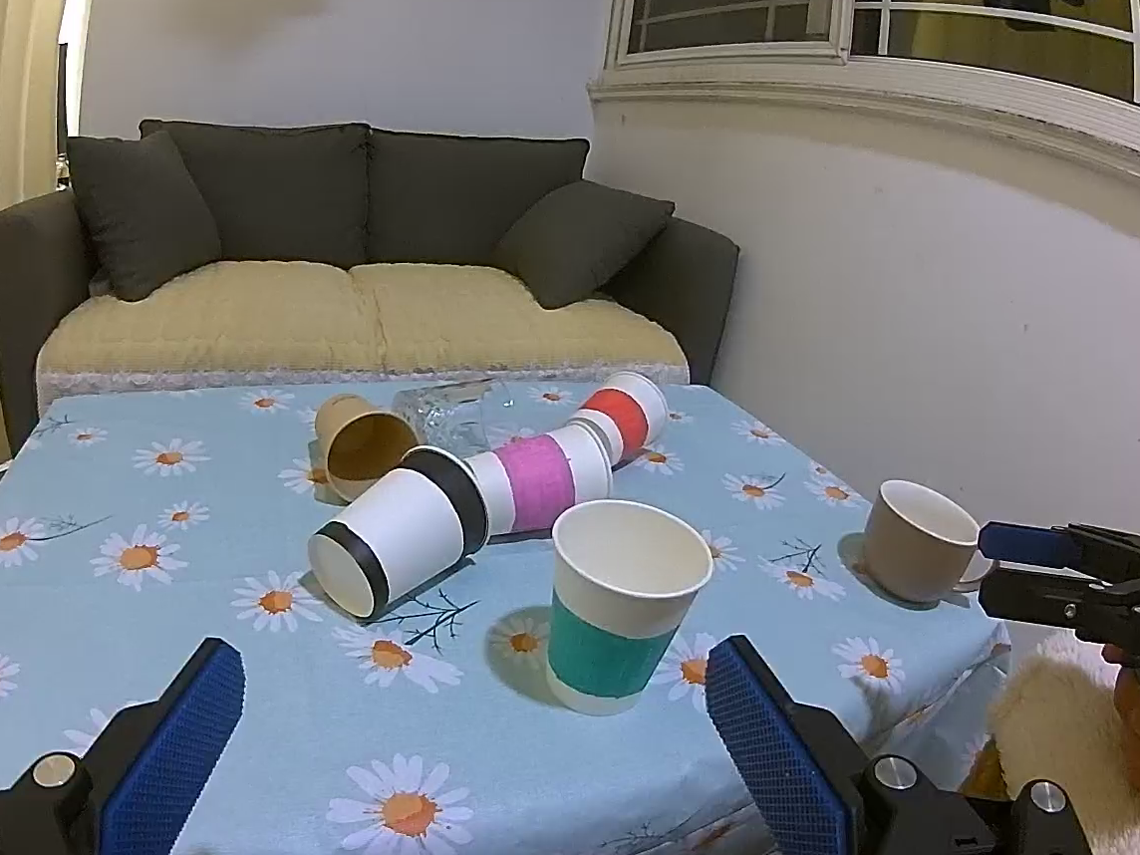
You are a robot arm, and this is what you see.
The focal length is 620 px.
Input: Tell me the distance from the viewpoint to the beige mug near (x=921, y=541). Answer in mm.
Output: ~365 mm
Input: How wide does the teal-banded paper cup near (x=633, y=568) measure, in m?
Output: ~0.060 m
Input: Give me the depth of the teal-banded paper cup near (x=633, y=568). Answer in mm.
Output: ~272 mm
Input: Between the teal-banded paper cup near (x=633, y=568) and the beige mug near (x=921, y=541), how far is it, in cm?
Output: ~27.1 cm
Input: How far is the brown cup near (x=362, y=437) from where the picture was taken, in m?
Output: ~0.436 m
